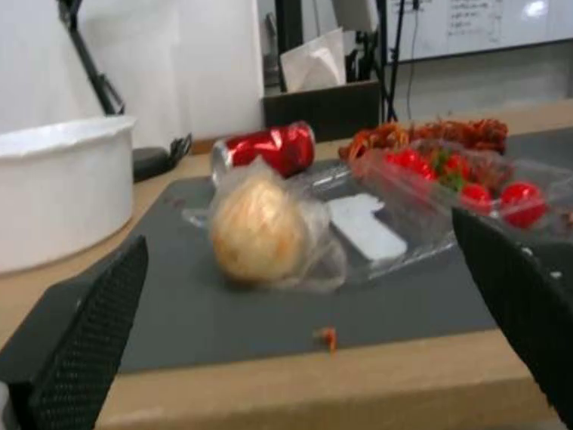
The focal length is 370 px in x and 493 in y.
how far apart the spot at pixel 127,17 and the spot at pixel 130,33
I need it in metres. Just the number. 0.019
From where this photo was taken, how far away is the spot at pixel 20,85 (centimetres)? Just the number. 54.6
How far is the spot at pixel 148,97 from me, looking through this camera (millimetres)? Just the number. 605
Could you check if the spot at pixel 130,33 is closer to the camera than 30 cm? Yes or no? no
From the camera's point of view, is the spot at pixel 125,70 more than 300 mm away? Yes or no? yes
